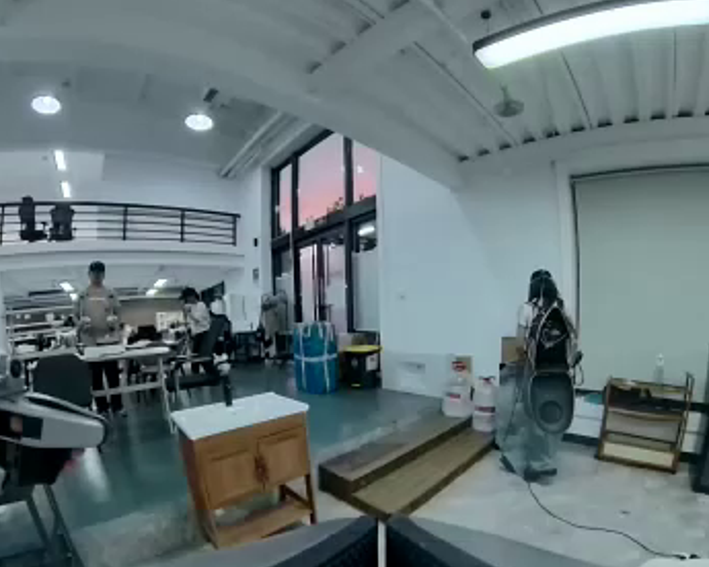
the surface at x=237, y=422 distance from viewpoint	4.4 feet
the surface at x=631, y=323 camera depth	7.2 feet
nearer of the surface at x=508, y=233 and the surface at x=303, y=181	The surface at x=508, y=233
